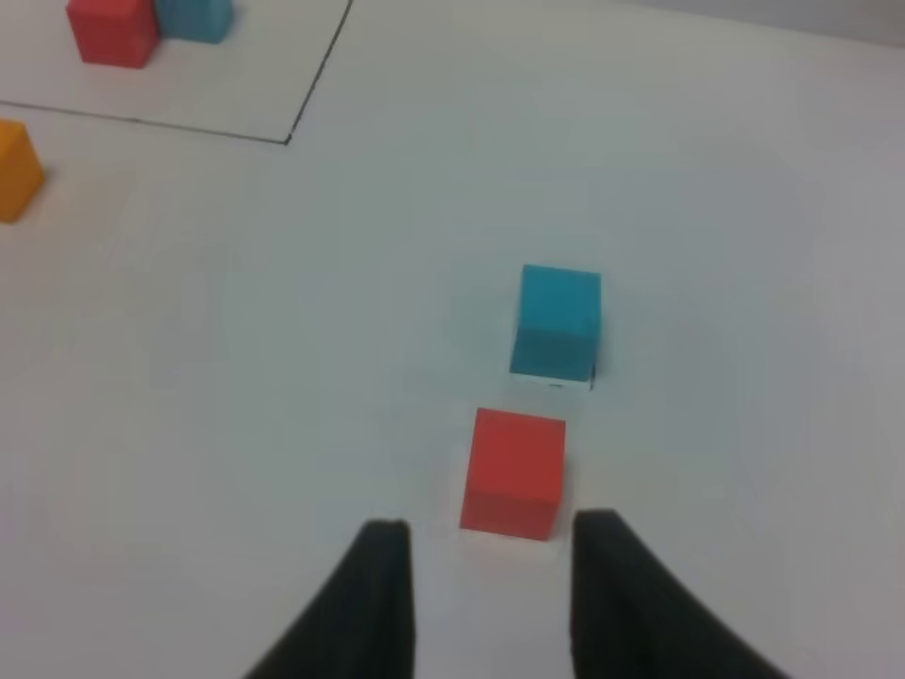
**Question:** Were the orange block @ x=23, y=166 swapped with the red block @ x=514, y=487, would the orange block @ x=23, y=166 move toward the left side of the frame?
**Answer:** no

**Question:** If a robot used the blue block @ x=560, y=324's position as its estimate of where the orange block @ x=23, y=166 is, which way would that estimate be off in the image, right or left?
**Answer:** right

